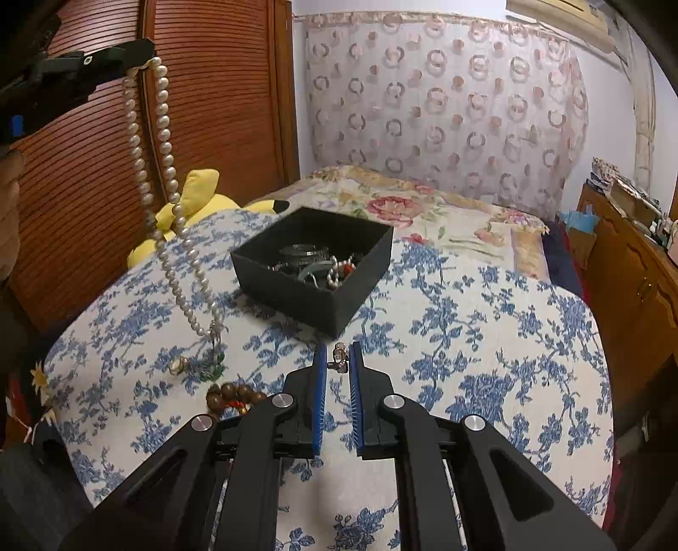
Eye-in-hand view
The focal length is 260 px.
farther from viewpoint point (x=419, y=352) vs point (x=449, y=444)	point (x=419, y=352)
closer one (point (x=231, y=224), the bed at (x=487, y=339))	the bed at (x=487, y=339)
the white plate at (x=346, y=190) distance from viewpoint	not in the image
